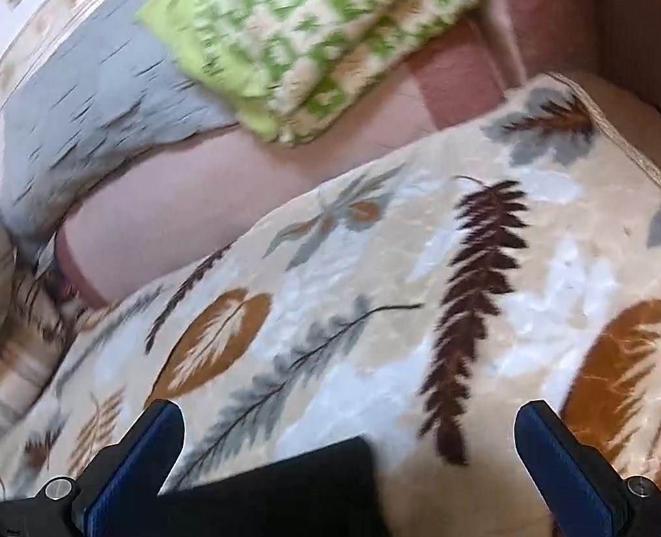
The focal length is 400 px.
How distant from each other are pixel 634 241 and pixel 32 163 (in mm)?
803

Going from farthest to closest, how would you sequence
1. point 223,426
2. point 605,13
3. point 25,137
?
point 25,137, point 605,13, point 223,426

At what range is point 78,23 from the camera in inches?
23.81

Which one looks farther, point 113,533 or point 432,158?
point 432,158

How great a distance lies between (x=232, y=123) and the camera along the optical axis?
1.592 feet

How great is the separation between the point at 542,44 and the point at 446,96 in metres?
0.147

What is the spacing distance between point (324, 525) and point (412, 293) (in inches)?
6.55

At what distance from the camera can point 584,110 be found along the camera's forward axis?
1.069 ft

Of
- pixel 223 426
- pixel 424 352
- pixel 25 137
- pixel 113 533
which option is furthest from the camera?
pixel 25 137

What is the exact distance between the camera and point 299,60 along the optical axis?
35.9 centimetres

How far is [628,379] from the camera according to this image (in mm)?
161

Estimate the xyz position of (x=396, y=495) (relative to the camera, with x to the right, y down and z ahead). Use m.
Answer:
(0.034, 0.118, 0.183)

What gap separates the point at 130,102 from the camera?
469 millimetres

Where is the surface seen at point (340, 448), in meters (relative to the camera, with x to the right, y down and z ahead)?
(0.005, 0.102, 0.211)

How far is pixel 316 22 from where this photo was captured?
339 millimetres

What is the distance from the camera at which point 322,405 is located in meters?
0.234

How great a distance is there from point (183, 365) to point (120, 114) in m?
0.360

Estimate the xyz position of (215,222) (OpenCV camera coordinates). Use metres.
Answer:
(-0.164, -0.067, 0.557)

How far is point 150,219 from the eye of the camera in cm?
57.2

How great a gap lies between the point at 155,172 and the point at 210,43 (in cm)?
22.0

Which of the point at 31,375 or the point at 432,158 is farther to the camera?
the point at 31,375

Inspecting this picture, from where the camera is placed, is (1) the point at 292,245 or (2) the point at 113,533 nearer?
(2) the point at 113,533

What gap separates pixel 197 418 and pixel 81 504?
0.890ft
